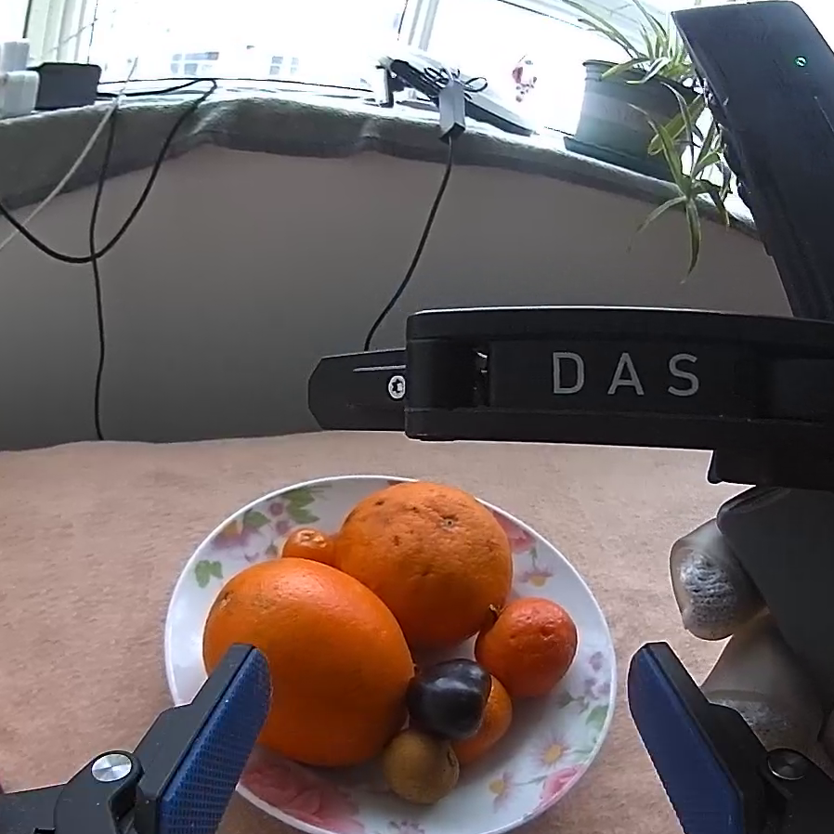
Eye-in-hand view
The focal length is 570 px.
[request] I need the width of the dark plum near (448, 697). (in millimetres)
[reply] Somewhere near 24 millimetres.
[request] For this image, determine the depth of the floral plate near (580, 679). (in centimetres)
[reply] Somewhere near 22.2 centimetres.
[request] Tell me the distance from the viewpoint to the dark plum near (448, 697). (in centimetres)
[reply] I'd say 16.5 centimetres.
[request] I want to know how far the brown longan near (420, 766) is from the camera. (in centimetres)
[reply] Maybe 16.4 centimetres.
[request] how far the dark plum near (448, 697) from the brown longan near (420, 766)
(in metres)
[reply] It's about 0.025 metres.
